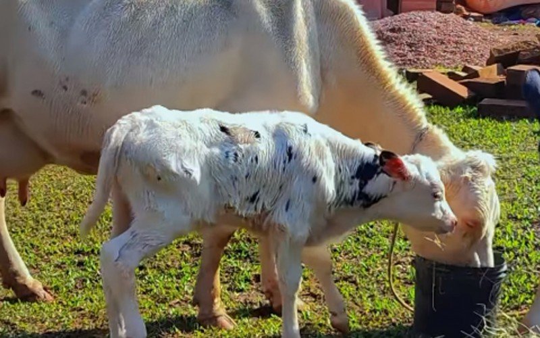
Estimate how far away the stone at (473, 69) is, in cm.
1218.0
